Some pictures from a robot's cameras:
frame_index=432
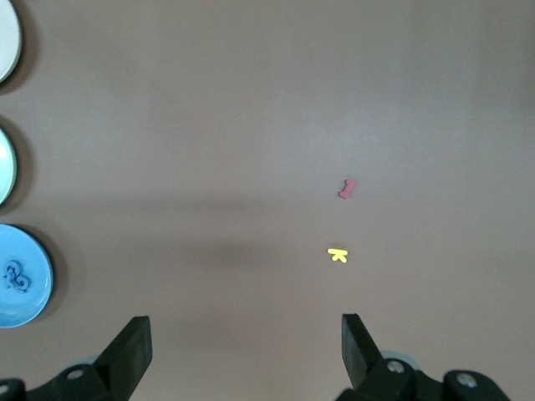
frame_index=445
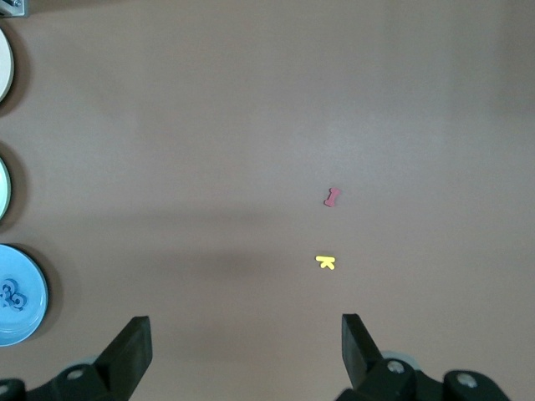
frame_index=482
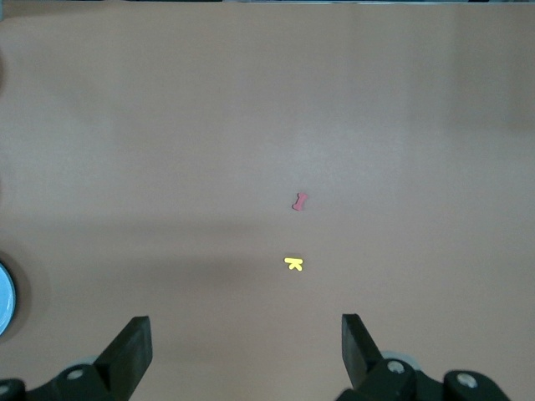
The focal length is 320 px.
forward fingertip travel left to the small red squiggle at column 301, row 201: 17.4 inches
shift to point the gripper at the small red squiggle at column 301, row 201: right by 2.9 inches and up by 0.3 inches
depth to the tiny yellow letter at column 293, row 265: 23.8 inches
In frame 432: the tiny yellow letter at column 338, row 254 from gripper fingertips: 16.8 inches
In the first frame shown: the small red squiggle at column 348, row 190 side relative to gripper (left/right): right
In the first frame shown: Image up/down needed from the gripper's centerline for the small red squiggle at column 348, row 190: up
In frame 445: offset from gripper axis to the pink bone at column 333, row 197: right by 5.1 inches and up by 0.8 inches
